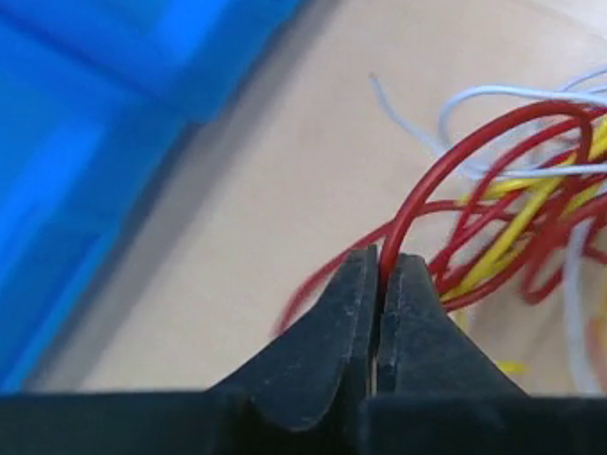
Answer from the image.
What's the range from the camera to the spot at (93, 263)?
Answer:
23.3 cm.
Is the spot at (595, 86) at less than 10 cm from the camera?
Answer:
No.
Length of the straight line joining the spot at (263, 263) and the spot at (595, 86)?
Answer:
12.7 cm.
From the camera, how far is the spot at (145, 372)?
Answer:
26.1 cm.
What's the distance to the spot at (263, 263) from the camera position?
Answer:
24.9 cm.
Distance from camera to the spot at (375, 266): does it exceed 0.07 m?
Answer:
Yes.
